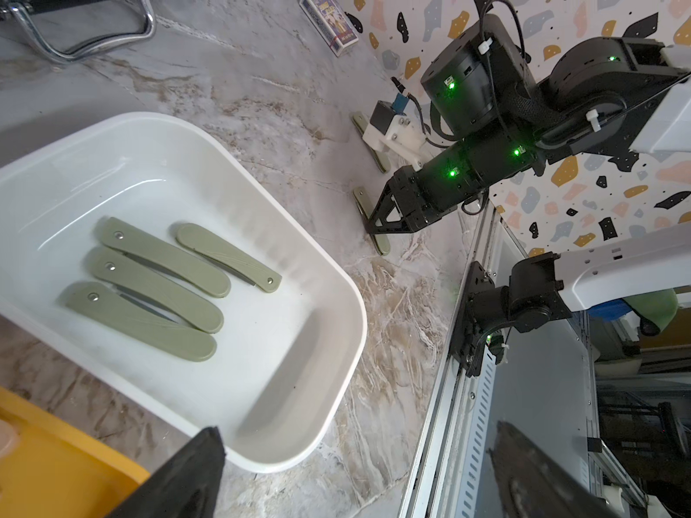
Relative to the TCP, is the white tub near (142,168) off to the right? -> no
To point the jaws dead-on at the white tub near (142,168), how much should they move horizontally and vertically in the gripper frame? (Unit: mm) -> 171 mm to the left, 52 mm up
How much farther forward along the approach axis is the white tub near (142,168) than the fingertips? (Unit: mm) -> 181 mm
